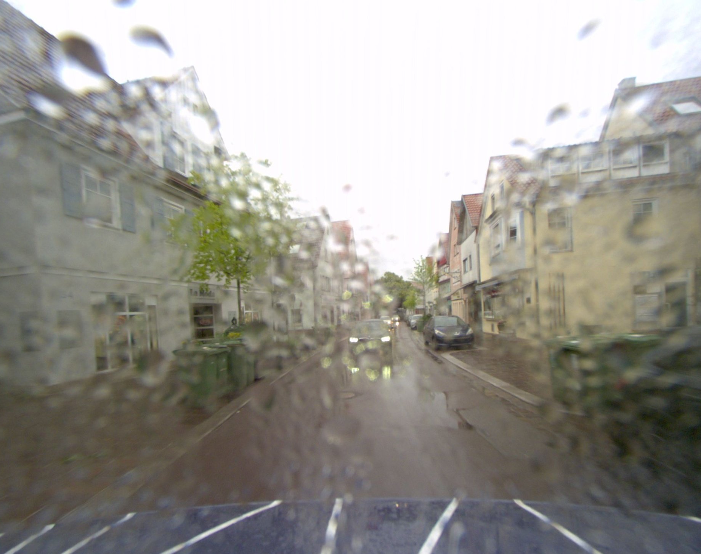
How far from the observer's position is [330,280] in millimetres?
34394

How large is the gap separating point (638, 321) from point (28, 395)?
2063cm

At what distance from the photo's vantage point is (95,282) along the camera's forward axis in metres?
8.97

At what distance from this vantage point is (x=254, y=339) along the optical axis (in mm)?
9226

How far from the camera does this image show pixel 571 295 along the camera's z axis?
50.1 ft

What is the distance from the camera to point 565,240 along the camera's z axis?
1849 centimetres

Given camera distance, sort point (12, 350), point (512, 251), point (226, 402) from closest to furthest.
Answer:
point (226, 402)
point (12, 350)
point (512, 251)

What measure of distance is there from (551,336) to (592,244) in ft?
13.7

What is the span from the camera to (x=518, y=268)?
54.6ft

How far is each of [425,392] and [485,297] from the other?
58.4 ft

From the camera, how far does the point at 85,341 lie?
8.46 metres

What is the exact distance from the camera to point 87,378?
8334mm

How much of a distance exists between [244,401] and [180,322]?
6.23 m

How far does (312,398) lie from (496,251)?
15003mm

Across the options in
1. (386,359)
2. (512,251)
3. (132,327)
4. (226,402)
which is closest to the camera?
(226,402)

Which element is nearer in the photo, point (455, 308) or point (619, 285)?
point (619, 285)

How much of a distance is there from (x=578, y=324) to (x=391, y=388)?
36.9ft

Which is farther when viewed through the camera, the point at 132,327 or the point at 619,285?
the point at 619,285

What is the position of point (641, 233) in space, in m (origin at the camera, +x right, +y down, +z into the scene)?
(12.07, -1.71, 15.20)

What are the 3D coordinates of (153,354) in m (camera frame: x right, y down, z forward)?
(-6.39, 2.50, 10.81)

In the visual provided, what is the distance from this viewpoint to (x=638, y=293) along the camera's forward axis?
14769 millimetres

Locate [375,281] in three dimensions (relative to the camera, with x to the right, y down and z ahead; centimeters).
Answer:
(563, 125, 8062)

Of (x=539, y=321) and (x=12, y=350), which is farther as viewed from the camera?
(x=539, y=321)
